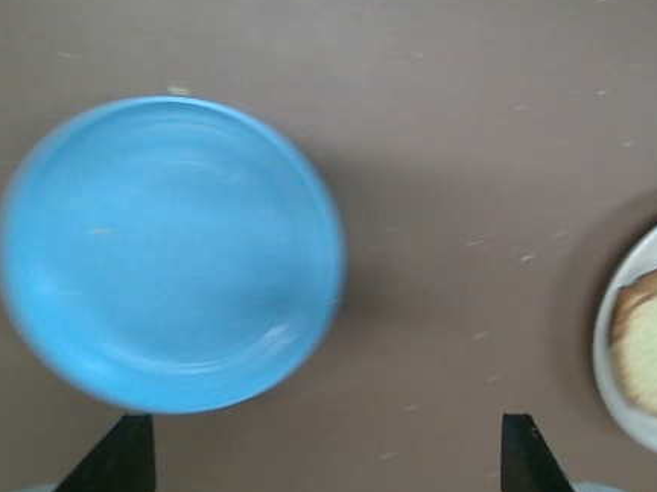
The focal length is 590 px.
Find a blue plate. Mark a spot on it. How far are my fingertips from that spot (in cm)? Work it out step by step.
Where the fingertips would meet: pixel (330, 426), depth ~ 16.4 cm
Blue plate: pixel (171, 251), depth ~ 37.0 cm
Ahead = object depth - fingertip depth = 37.0 - 16.4 = 20.6 cm
Right of the fingertips ~ -11.3 cm
Down from the fingertips ~ -3.3 cm
Distance = sqrt(ahead**2 + right**2 + down**2) = sqrt(20.6**2 + (-11.3)**2 + (-3.3)**2) = 23.7 cm
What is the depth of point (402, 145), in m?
0.38
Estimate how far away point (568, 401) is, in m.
0.43
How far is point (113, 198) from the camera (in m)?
0.36
